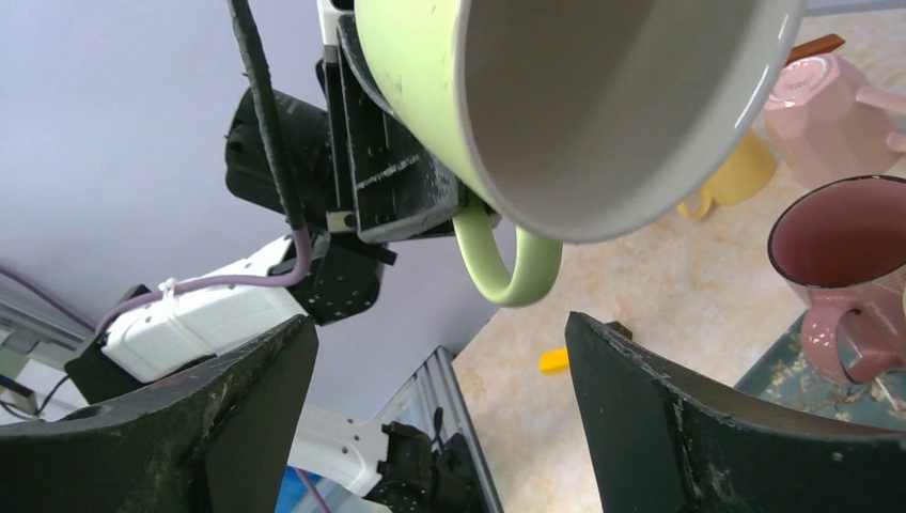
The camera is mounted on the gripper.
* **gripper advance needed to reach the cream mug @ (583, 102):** 3.2 cm
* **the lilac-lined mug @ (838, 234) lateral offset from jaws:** right by 28.1 cm
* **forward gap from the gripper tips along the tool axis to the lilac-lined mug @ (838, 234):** 14.4 cm
